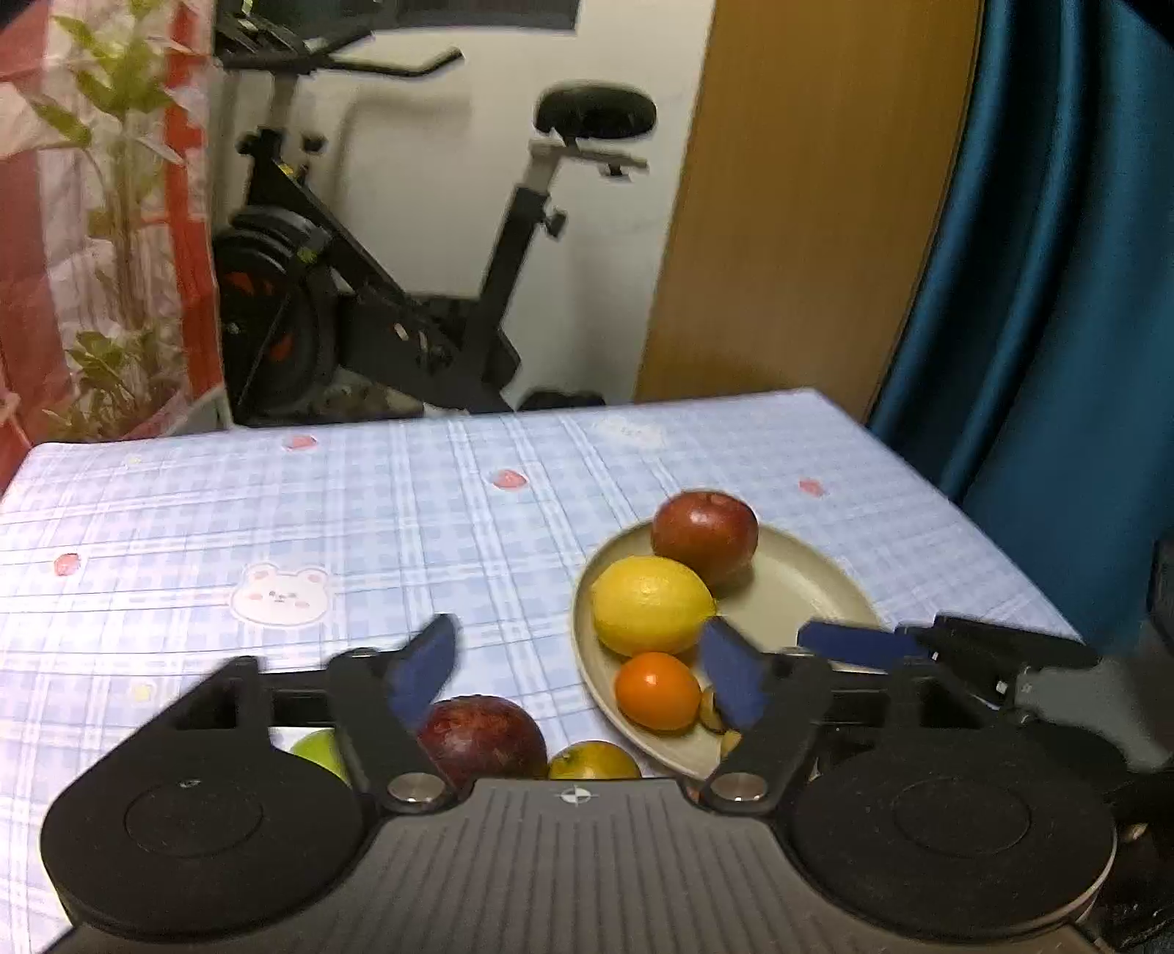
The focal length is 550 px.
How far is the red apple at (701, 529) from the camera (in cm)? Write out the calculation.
Actual size ~ 6.4 cm
Edges: (663, 503), (751, 563)
Size in the image = sqrt((751 - 663)**2 + (563 - 503)**2) = 107 px
Distance from the camera = focal length * actual size / size in the image = 550 * 6.4 / 107 = 32.9 cm
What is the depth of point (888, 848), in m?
0.05
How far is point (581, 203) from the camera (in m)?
1.08
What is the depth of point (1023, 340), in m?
0.45
